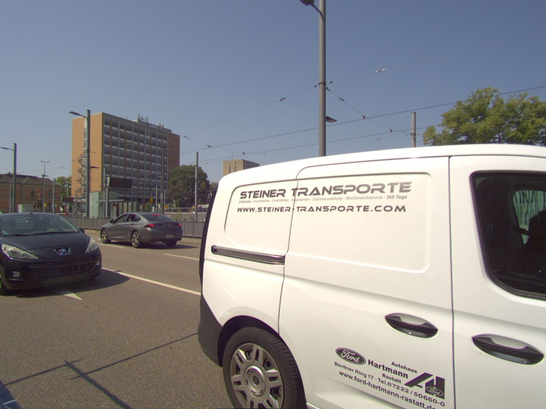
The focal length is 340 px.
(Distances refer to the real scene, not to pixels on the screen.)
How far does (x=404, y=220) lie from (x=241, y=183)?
1.29 metres

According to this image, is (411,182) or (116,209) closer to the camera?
(411,182)

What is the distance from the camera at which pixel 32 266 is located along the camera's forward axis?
539 cm

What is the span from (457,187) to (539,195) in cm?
29

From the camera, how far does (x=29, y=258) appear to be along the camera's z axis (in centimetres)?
572

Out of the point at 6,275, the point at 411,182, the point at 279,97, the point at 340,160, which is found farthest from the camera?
the point at 6,275

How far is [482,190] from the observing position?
157 cm

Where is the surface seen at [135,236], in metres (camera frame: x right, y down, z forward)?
(-5.50, 1.23, 13.27)

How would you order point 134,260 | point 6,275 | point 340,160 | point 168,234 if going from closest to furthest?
point 340,160 < point 6,275 < point 134,260 < point 168,234

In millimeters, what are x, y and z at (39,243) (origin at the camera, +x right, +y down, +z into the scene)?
(-4082, 655, 5701)

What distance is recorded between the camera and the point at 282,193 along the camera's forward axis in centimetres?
230

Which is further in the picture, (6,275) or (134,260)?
(134,260)

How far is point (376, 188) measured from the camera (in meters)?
1.84

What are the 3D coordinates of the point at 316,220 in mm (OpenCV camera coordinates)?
(244, 86, 1966)

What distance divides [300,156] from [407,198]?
34.1 inches

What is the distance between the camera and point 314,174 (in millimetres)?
2151

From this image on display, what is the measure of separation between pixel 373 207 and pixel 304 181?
52 cm

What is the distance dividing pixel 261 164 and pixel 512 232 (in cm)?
162

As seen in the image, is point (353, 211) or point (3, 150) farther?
point (3, 150)

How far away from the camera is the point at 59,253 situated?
5.80 m

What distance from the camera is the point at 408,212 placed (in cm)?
168

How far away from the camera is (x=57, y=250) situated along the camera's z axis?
5713 mm

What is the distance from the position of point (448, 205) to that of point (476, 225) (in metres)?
0.14
